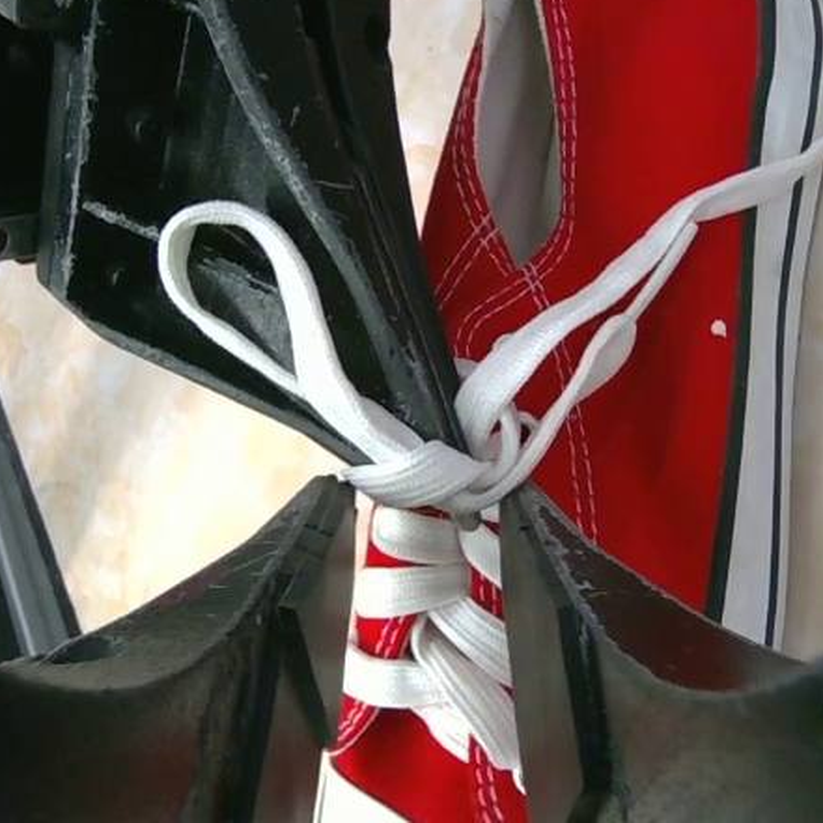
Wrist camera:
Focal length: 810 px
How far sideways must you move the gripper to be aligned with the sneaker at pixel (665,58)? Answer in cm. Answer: Best guess: 4.9 centimetres right.
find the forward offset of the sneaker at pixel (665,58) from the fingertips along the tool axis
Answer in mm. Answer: About 72 millimetres along the axis.
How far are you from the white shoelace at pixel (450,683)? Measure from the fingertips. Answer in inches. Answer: It's 1.6 inches.
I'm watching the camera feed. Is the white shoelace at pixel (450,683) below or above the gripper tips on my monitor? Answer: The white shoelace at pixel (450,683) appears below the gripper tips in the photo.
